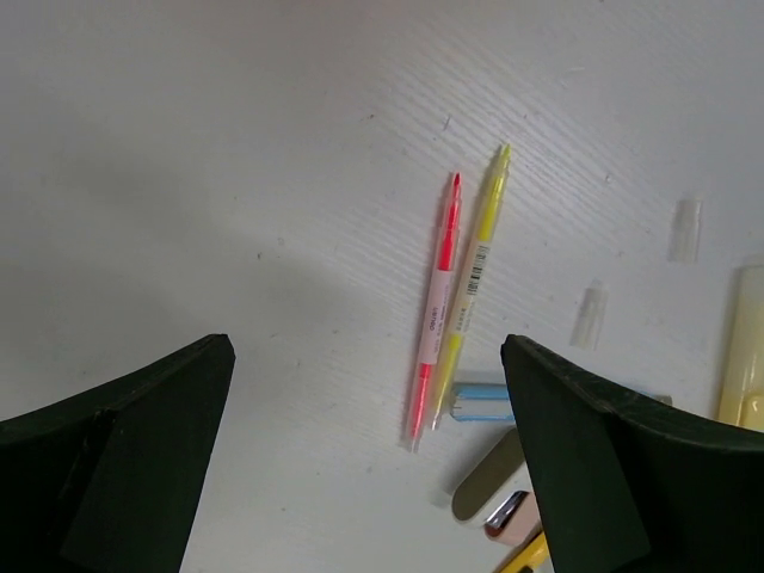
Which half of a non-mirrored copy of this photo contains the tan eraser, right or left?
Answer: right
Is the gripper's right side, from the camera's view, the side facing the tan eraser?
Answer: yes
